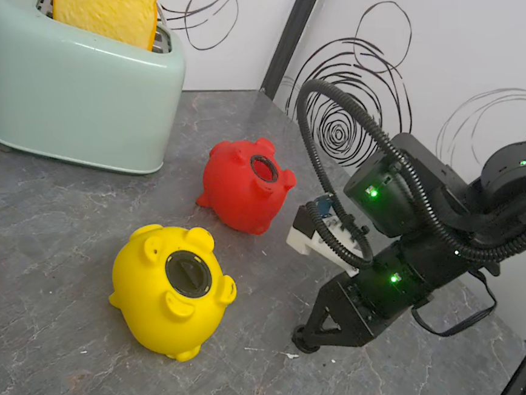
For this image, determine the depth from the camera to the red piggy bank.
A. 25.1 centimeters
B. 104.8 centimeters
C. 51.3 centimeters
C.

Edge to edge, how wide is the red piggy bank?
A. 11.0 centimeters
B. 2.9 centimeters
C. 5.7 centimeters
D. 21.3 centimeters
A.

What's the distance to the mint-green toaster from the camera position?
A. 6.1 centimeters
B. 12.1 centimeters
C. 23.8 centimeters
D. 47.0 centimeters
D.

